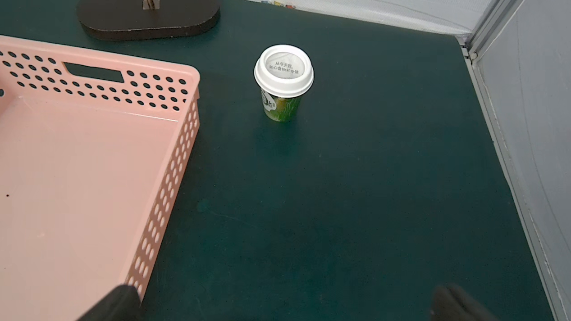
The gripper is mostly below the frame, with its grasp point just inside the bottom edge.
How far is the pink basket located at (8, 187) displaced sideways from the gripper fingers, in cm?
29.6 centimetres left

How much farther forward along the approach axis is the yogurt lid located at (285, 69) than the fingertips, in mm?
305 millimetres

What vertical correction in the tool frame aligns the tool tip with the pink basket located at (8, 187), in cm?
10.8 centimetres down

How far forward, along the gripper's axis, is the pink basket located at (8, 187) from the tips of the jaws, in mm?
202 millimetres

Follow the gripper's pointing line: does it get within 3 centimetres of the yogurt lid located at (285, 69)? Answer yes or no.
Yes

